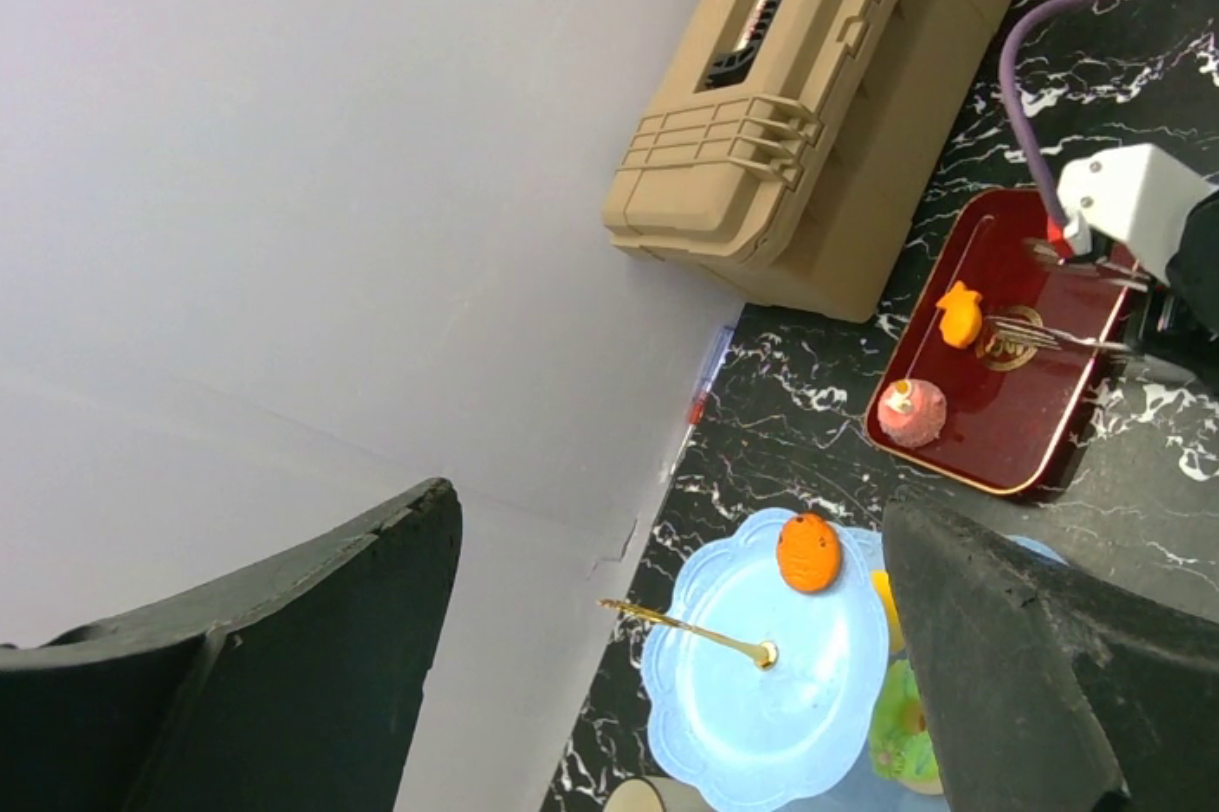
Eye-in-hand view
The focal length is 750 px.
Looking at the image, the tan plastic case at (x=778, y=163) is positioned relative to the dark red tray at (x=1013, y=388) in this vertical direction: up.
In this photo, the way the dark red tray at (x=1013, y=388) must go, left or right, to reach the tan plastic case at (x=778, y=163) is left.
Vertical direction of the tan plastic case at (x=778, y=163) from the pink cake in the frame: up
